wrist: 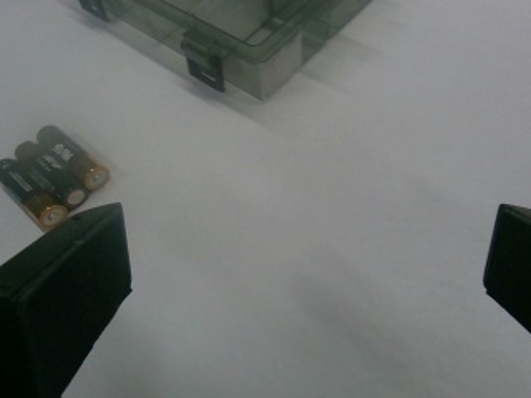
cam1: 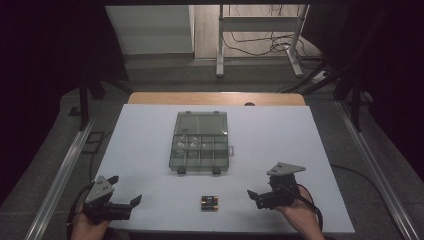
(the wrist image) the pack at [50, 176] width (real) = 42 mm
